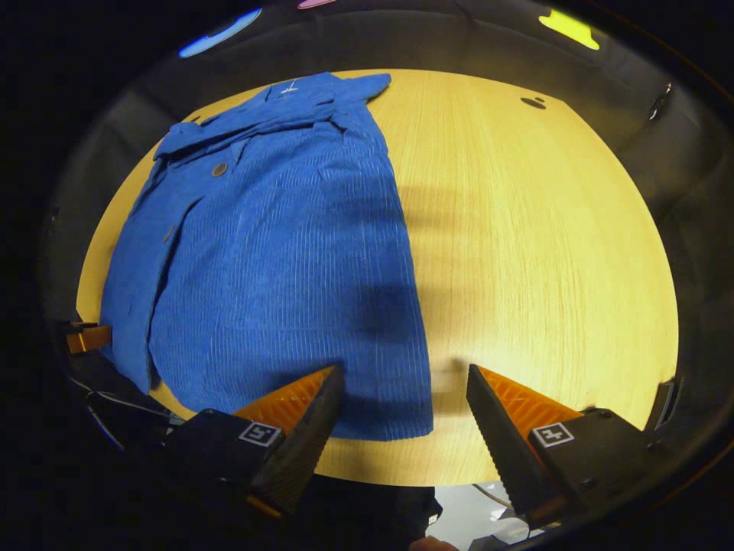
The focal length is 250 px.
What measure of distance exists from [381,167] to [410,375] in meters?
0.196

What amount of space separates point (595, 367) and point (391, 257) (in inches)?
7.92

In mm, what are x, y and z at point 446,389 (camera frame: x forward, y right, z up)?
(137, 50, -85)

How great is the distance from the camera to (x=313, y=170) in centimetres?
21.0

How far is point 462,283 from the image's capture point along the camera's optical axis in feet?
0.536

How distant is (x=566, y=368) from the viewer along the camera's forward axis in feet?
0.410

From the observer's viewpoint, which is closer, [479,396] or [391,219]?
[479,396]

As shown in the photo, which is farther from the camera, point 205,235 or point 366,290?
point 205,235

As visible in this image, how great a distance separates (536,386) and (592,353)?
0.216 feet

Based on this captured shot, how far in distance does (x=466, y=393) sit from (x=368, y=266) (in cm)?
11.8

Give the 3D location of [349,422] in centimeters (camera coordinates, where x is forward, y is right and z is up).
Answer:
(13.3, -1.5, -10.8)

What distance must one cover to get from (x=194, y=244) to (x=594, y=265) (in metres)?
0.367

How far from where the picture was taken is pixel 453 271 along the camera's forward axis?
6.59 inches

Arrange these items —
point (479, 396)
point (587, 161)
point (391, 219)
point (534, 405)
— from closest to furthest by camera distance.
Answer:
point (534, 405) < point (479, 396) < point (391, 219) < point (587, 161)

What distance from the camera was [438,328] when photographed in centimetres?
15.3

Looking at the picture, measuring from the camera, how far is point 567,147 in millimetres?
221

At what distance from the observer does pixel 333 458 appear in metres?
0.126

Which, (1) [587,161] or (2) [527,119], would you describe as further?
(2) [527,119]

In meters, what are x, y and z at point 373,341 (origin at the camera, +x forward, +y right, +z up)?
(0.150, 0.003, -0.048)

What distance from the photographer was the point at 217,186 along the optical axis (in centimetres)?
21.6

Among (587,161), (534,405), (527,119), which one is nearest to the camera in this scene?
(534,405)

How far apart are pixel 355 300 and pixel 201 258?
144 mm

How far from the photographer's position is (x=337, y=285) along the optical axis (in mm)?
165
